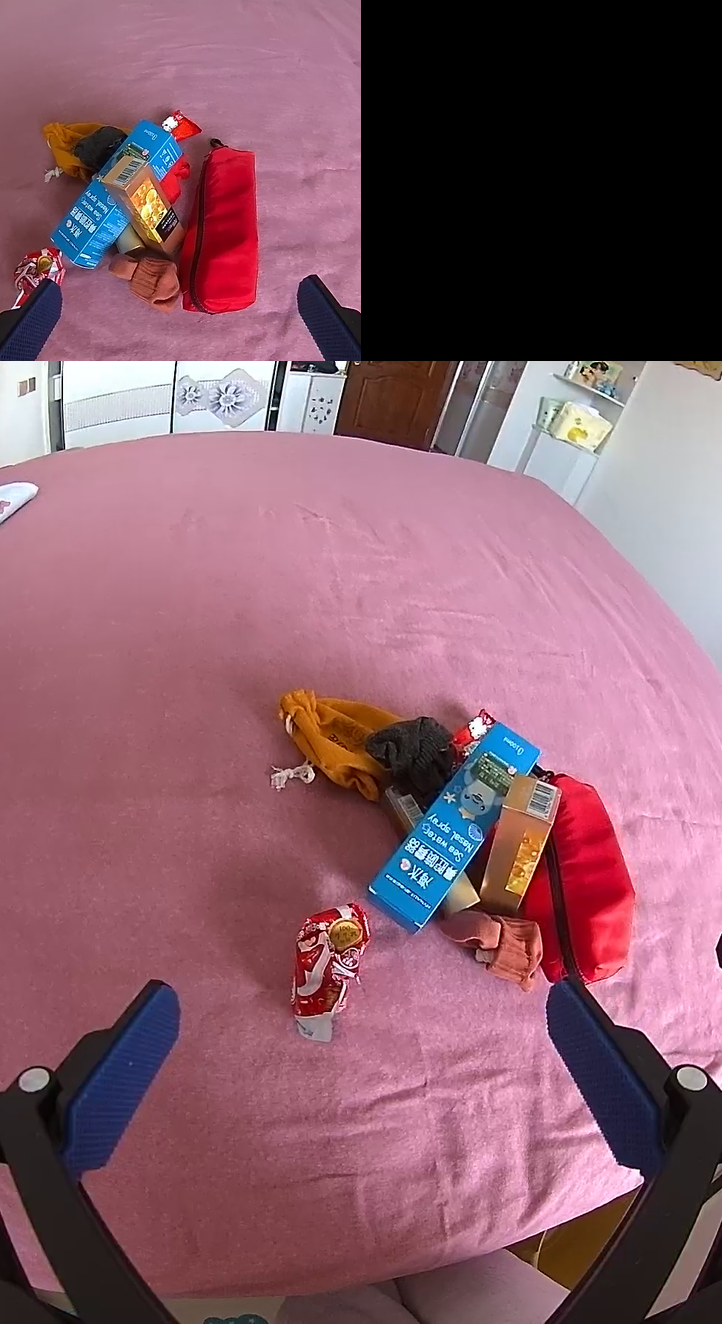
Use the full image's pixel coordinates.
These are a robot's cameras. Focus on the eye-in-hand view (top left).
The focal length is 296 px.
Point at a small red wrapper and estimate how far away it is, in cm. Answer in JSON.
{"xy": [182, 125], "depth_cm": 41.7}
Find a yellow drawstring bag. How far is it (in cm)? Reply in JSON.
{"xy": [65, 149], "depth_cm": 41.3}
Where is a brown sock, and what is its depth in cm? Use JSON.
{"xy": [151, 278], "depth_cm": 29.3}
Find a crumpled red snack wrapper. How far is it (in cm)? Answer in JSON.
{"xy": [38, 266], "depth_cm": 31.2}
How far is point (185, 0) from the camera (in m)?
0.692
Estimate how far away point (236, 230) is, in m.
0.289
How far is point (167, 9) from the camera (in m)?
0.666
